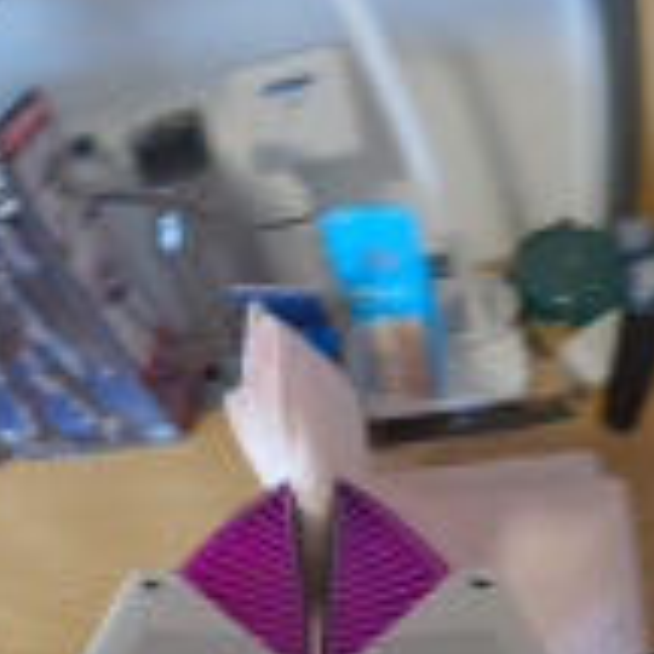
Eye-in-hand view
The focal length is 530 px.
**What's the distance to the surface at (x=620, y=93) from the camera position?**
40.4 centimeters.

**How far does the surface at (x=439, y=402) lie from the point of view of this shot?**
40.0 centimeters.

**Need depth of the surface at (x=390, y=323) from the camera.**
35.6 centimeters.

**camera to the surface at (x=451, y=342) distance pls**
41.6 centimeters.

**Work out how far the surface at (x=529, y=124) is from the camera's viewpoint.**
46.5 centimeters.

**how about the surface at (x=263, y=45), is it farther than 16 centimeters from the camera**
Yes.

**Depth reading at the surface at (x=523, y=396)?**
39.9 centimeters.

